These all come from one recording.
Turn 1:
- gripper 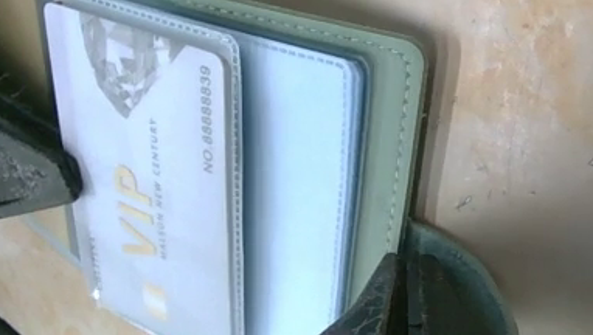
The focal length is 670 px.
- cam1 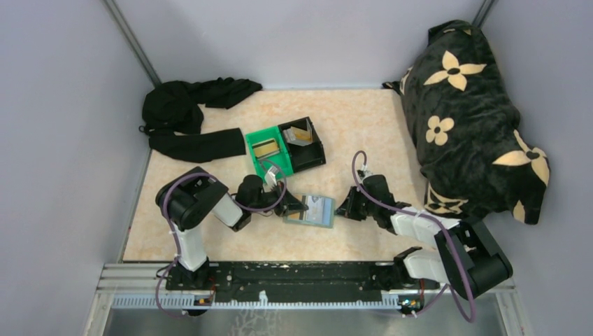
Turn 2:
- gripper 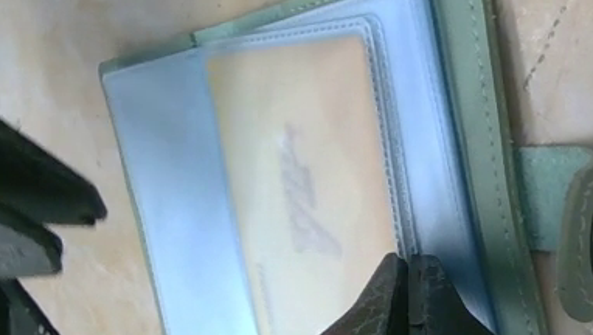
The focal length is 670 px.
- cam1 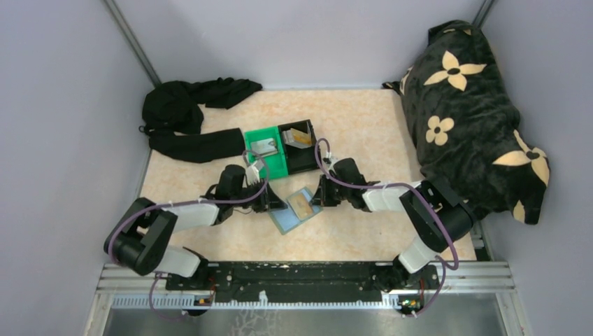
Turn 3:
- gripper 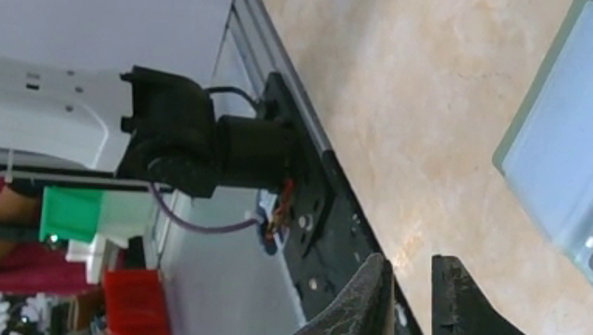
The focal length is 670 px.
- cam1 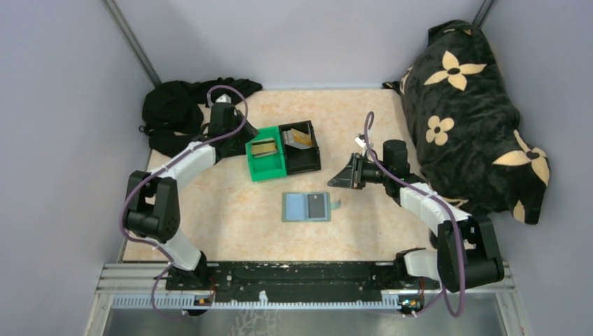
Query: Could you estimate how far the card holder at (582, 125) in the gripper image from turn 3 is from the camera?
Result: 274 mm.
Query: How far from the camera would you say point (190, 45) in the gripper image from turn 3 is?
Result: About 881 mm from the camera.
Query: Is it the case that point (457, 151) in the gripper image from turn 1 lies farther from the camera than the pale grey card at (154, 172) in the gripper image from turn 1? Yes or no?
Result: No
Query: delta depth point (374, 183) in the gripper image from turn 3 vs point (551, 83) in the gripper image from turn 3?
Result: Point (374, 183) in the gripper image from turn 3 is 175 mm farther back.
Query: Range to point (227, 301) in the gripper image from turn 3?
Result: Close to 771 mm.
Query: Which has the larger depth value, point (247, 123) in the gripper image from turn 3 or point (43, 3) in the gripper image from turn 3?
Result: Point (43, 3) in the gripper image from turn 3, it's more distant.
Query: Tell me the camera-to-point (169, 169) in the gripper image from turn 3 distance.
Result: Somewhere near 543 mm.
